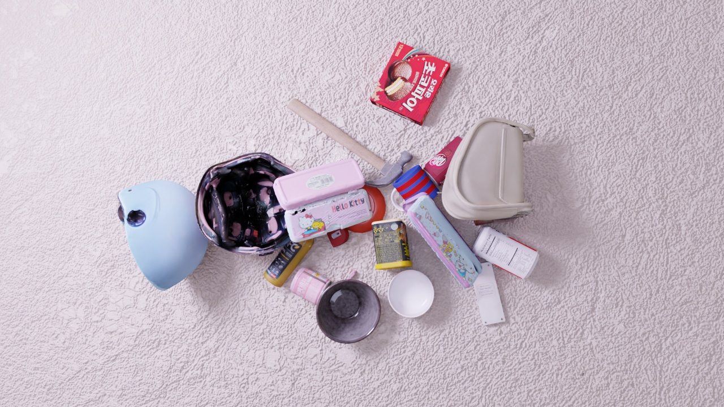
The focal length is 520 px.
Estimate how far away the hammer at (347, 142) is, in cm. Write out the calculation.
Edges: (288, 104), (408, 162)
Real span across the line of sight ≈ 31.8 cm
Apparent span = √((408 - 288)² + (162 - 104)²) = 133 px
Depth = focal length × real span / apparent span = 520 × 31.8 / 133 = 124.3 cm
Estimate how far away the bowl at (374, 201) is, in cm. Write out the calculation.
Edges: (377, 187), (359, 233)
Real span across the line of sight ≈ 11.4 cm
Apparent span = √((377 - 359)² + (233 - 187)²) = 49 px
Depth = focal length × real span / apparent span = 520 × 11.4 / 49 = 121.0 cm
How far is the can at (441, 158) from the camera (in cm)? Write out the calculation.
Edges: (458, 136), (436, 185)
Real span across the line of sight ≈ 12.1 cm
Apparent span = √((458 - 436)² + (185 - 136)²) = 54 px
Depth = focal length × real span / apparent span = 520 × 12.1 / 54 = 116.5 cm
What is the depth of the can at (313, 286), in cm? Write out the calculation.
Edges: (294, 276), (322, 293)
Real span across the line of sight ≈ 7.7 cm
Apparent span = √((322 - 294)² + (293 - 276)²) = 33 px
Depth = focal length × real span / apparent span = 520 × 7.7 / 33 = 121.3 cm
